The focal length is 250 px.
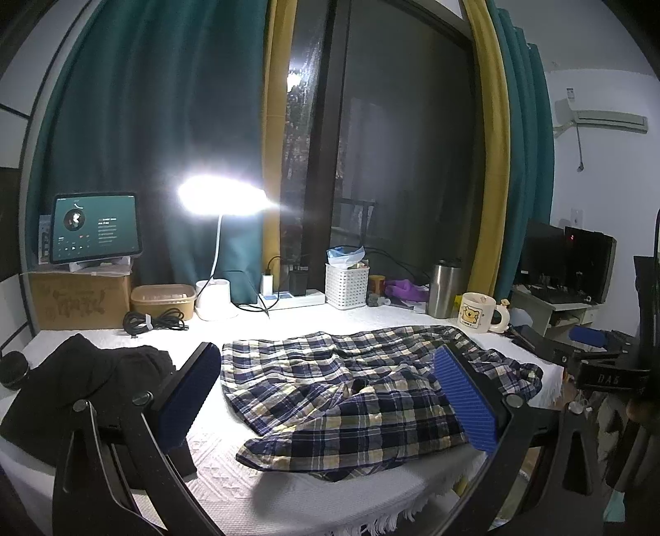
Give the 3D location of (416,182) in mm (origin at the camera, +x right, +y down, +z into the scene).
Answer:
(333, -343, 872)

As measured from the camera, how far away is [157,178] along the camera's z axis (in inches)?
18.77

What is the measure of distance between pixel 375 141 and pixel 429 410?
804mm

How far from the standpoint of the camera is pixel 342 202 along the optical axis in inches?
30.97

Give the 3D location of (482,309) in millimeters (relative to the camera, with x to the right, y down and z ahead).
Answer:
(389, 91, 553)

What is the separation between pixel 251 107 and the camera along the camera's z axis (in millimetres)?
447

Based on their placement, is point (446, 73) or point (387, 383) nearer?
point (387, 383)

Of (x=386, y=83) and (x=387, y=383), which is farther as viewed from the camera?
(x=386, y=83)

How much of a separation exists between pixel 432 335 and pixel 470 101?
108.6 cm

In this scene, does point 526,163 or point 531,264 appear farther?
point 531,264

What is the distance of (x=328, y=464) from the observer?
199mm

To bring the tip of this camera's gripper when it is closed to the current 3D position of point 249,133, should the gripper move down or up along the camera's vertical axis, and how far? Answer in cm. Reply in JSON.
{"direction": "up", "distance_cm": 33.7}

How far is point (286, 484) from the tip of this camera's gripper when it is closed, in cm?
20.1

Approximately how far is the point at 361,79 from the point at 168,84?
0.625 m

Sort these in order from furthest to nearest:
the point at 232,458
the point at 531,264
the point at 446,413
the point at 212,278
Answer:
the point at 531,264
the point at 212,278
the point at 446,413
the point at 232,458

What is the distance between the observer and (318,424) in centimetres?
21.9

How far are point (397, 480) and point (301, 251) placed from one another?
679 mm

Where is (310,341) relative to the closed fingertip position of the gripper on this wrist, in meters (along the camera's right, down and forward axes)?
(-0.035, 0.100, 0.364)

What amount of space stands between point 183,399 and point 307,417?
264 millimetres

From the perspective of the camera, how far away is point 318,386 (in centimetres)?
33.4

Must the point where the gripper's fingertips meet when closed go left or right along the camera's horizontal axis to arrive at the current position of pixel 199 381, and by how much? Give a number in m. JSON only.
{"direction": "left", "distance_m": 0.048}

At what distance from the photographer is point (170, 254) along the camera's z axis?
55.0cm

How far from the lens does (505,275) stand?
36.35 inches

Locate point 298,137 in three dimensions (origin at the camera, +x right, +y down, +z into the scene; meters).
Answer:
(-0.097, -0.437, 0.729)

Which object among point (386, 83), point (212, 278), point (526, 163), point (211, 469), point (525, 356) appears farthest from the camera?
point (526, 163)

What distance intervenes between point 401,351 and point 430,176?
720 mm

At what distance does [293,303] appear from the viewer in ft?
2.291
